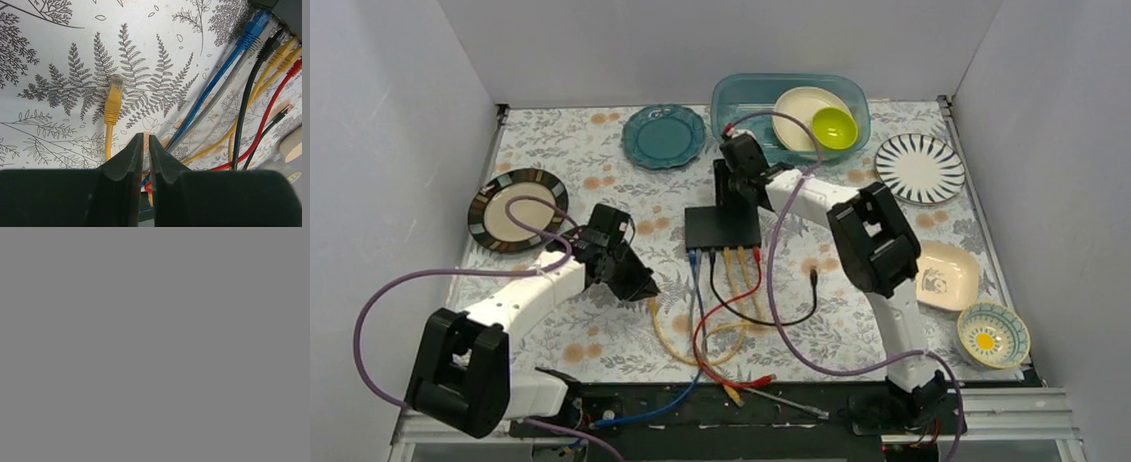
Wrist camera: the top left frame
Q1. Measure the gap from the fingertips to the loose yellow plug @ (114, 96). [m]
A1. 0.043 m.

